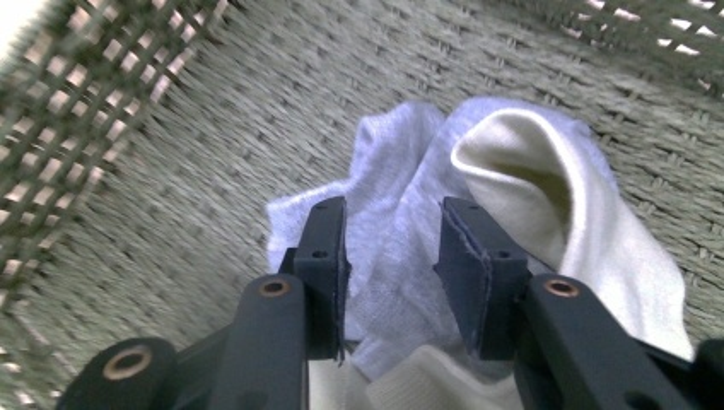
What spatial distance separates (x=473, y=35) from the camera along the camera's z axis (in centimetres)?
16.7

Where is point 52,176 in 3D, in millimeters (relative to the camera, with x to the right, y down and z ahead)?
(-133, -12, 159)

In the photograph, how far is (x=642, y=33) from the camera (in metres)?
0.144

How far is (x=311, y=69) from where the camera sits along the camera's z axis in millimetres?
178

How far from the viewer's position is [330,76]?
0.571ft

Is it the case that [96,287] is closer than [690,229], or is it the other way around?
[690,229]

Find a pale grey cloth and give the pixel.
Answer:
(393, 257)

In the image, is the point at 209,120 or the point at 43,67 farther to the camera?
the point at 209,120

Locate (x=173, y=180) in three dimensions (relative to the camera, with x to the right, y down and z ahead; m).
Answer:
(-0.090, -0.011, 0.177)

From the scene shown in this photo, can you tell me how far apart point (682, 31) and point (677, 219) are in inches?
2.73

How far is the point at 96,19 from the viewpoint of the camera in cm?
13.9

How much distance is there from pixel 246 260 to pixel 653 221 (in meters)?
0.166

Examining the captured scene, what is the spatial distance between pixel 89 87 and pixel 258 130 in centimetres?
6.9

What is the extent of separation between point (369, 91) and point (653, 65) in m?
0.117

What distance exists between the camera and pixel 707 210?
0.140 metres

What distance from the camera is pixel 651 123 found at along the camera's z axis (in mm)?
148

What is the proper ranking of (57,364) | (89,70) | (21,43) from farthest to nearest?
1. (57,364)
2. (89,70)
3. (21,43)

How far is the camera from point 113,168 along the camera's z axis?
0.182 metres
